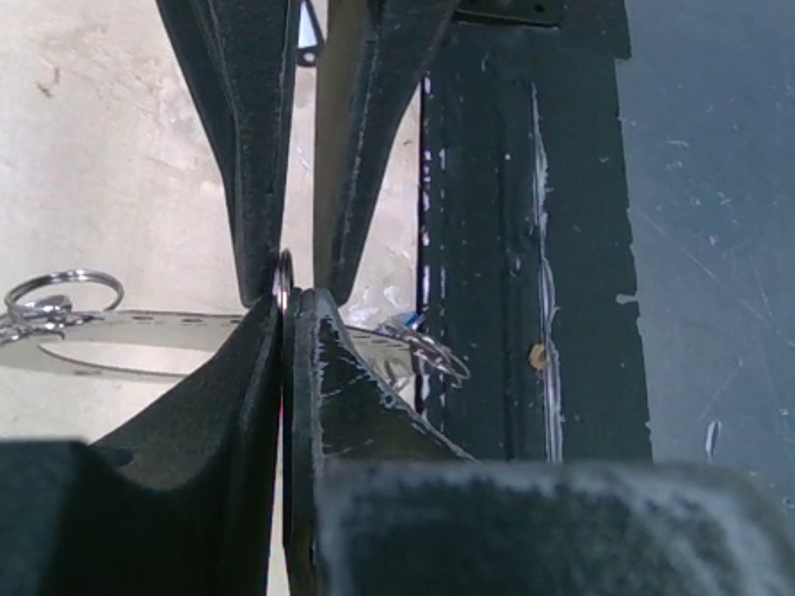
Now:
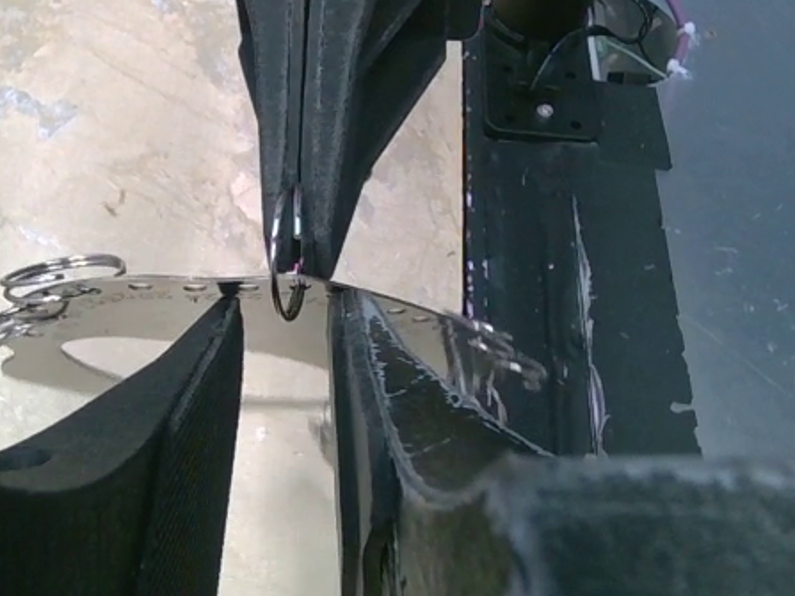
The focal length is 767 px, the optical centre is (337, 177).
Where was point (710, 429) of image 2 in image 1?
[651, 319]
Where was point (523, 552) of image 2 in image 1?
on the gripper
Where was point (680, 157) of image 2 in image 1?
[640, 46]
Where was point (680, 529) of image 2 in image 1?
on the gripper
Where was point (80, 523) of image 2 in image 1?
on the gripper
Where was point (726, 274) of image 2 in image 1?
[676, 168]
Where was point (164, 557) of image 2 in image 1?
on the gripper
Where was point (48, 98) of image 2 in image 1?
out of view
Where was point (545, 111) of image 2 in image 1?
out of view
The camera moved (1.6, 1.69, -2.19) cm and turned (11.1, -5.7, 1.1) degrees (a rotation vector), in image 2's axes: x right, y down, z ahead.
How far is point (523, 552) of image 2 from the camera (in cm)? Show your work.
Same point in image 1: it moves with the camera, so can't triangulate
Estimated depth ≈ 3.4 cm
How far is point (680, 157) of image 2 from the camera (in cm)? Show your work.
Same point in image 1: (640, 46)
Lens distortion: small
With the camera's turn undone = (640, 46) rotated by (-11.1, 5.7, -1.1) degrees = (726, 187)
Disparity in x = 726 - 680 = 46 px
Pixels from centre = 726 - 337 = 389 px
Depth = (focal length · move right - pixels from centre · move ahead) / disparity = (767 · 1.6 - 389 · (-2.19)) / 46 = (1227.2 - (-851.91)) / 46 = 2079.11 / 46 = 45.2 cm
